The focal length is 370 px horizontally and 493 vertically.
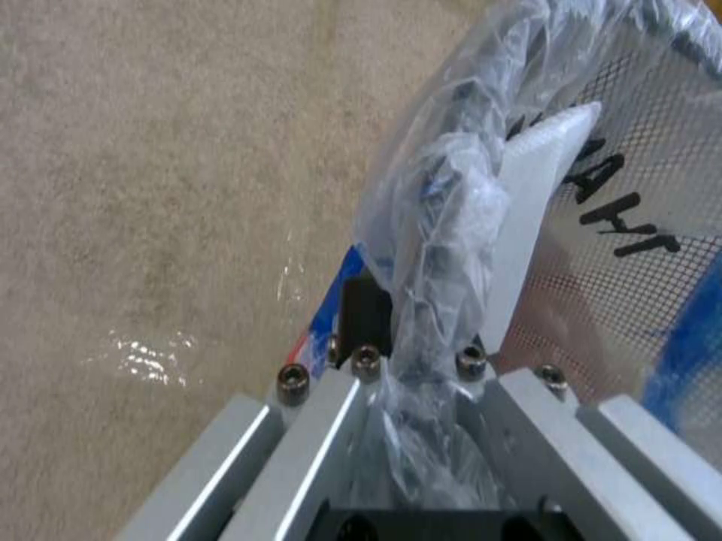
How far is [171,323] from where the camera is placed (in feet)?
1.250

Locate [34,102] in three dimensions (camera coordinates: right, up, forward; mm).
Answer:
(-370, 141, 416)

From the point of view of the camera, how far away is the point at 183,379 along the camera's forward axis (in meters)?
0.367

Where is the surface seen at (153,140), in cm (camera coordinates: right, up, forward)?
(-25.0, 11.6, 44.5)

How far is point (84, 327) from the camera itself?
1.165ft

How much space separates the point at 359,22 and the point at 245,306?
0.437 m

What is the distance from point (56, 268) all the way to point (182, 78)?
236 millimetres

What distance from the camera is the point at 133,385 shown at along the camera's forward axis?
13.86 inches

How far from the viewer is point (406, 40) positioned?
663 mm

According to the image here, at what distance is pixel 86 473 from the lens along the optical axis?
1.048ft

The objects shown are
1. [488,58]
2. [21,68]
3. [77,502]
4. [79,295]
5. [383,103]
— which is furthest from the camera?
[383,103]

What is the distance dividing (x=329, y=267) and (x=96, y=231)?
253 millimetres

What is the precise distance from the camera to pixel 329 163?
515mm

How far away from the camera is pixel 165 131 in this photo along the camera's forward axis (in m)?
0.454

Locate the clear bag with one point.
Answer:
[444,247]

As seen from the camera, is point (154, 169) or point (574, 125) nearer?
point (574, 125)

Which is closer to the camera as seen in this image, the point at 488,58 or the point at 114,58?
the point at 488,58

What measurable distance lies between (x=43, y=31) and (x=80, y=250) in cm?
23.7
